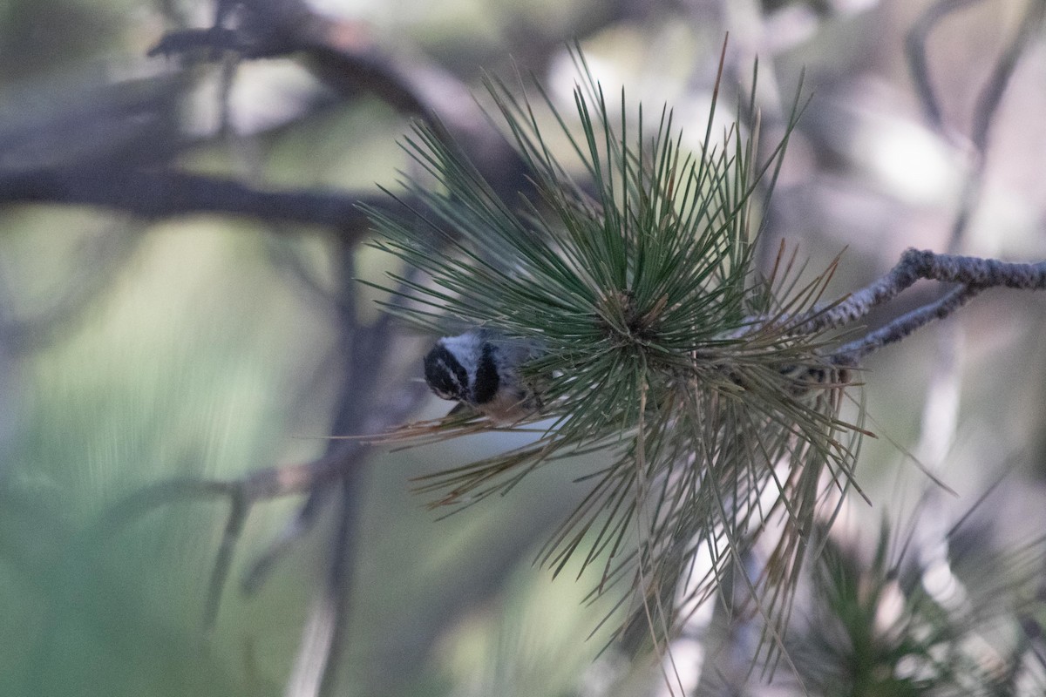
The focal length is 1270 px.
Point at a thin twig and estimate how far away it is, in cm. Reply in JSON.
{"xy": [903, 326], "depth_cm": 56.6}
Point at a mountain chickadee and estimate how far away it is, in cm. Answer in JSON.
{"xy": [482, 374], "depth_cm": 54.3}
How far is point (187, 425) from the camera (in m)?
0.752
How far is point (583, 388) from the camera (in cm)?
52.0
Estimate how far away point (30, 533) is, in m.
0.609
